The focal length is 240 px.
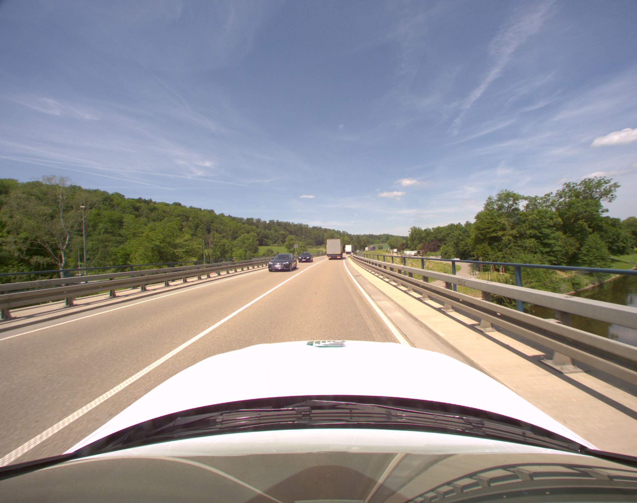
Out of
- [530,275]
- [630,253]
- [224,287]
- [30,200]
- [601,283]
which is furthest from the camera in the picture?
[630,253]

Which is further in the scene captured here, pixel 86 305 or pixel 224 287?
pixel 224 287

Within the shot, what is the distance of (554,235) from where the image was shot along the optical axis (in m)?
54.9

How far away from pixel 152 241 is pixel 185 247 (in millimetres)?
5230

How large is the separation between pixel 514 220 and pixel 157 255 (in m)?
76.2

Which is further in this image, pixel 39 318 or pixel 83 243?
pixel 83 243

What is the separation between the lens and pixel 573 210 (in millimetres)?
59848

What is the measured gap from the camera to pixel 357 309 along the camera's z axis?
6.31m

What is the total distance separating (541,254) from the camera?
55525mm

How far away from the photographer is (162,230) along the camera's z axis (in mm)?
34370

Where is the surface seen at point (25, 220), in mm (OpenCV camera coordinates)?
(-35729, -3446, 28607)

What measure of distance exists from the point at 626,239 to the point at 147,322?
127m

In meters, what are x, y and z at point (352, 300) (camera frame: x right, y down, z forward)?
(0.93, 1.56, 7.57)

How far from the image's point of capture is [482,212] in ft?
203

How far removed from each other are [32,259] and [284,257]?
3956 cm

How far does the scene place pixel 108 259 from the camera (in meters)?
39.9

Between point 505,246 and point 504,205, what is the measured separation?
1315cm

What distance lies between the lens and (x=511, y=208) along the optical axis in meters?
63.4

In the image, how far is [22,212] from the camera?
97.4 feet

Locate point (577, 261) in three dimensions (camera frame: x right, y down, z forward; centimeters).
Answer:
(7223, 314, 6775)

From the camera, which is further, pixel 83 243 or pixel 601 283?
pixel 601 283

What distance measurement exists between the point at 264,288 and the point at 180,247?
120 feet

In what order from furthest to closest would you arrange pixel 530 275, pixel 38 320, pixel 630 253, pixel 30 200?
pixel 630 253 > pixel 530 275 > pixel 30 200 > pixel 38 320
